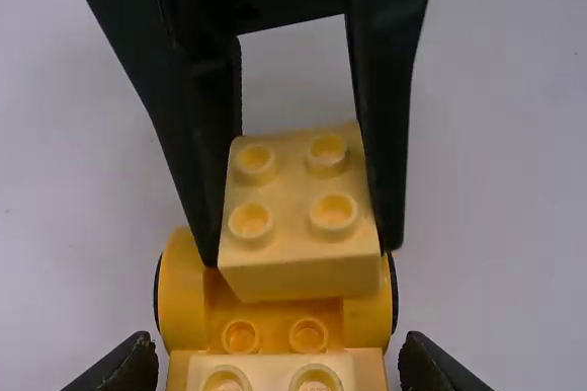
Input: Where along the depth axis is the black wheel at pixel (395,290), counting from the camera?
A: 94 millimetres B: 139 millimetres
Output: A
Input: My fingers vs the black wheel at pixel (395,290): how far apart, left to right?
A: 29 millimetres to the left B: 29 millimetres to the right
Output: B
Input: Which direction and how far sideways to align the fingertips with the yellow block at pixel (298,233), in mm?
Output: 5 millimetres to the right
